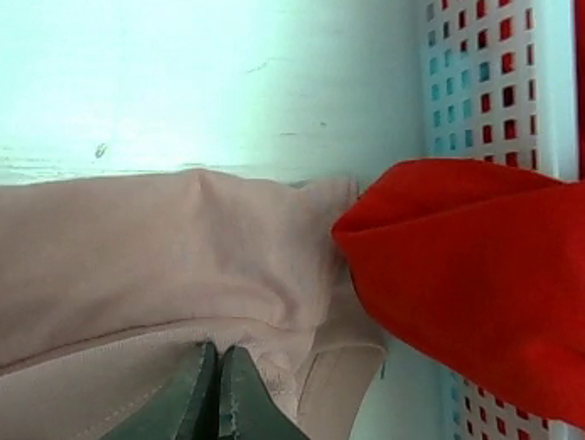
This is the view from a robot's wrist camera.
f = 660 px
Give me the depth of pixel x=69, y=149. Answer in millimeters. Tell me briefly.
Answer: Relative to the camera, pixel x=69, y=149 sits at a depth of 229 millimeters.
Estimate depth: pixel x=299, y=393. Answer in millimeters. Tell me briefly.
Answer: Pixel x=299, y=393 lies at roughly 261 millimeters from the camera.
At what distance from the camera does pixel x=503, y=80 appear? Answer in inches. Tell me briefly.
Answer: Pixel x=503, y=80 appears at a camera distance of 8.7 inches.
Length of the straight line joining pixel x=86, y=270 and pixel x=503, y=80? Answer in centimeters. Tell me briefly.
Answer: The actual distance between pixel x=86, y=270 and pixel x=503, y=80 is close to 15.2 centimeters.
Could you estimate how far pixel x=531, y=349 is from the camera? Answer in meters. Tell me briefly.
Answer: The depth of pixel x=531, y=349 is 0.181 meters.
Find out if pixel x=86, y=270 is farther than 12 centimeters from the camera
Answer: yes
